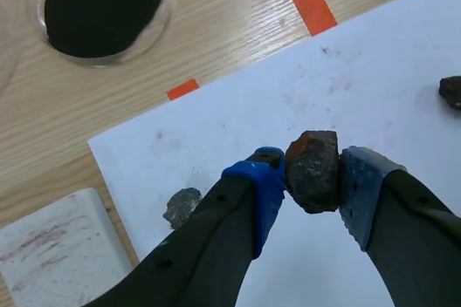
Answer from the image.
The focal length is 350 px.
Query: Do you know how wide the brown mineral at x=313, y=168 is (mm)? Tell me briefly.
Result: Width-wise, the brown mineral at x=313, y=168 comes in at 21 millimetres.
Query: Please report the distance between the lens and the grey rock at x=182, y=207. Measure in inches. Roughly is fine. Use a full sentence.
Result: Seen from the camera, the grey rock at x=182, y=207 lies at a depth of 8 inches.
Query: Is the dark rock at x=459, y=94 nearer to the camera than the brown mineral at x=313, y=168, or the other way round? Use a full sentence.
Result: The nearer to the camera, of the brown mineral at x=313, y=168 and the dark rock at x=459, y=94, is the brown mineral.
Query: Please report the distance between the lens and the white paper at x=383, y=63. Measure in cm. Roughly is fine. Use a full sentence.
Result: In this image, the depth of the white paper at x=383, y=63 is roughly 23 centimetres.
